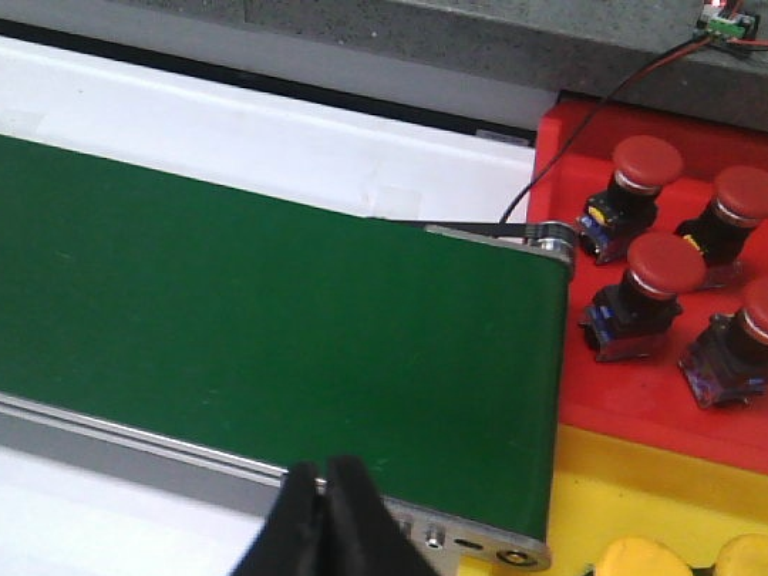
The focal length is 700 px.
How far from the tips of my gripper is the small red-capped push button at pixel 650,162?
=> 35.6 centimeters
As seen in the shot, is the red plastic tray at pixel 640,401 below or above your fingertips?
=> above
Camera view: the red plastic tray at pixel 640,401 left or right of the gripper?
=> right
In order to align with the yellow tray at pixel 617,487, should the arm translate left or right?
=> right
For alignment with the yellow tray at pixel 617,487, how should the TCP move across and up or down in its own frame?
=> right 15.1 centimeters / down 13.6 centimeters
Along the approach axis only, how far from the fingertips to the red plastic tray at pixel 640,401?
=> 25.8 centimeters
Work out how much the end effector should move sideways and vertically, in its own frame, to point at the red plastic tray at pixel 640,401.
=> right 17.5 centimeters / down 10.8 centimeters
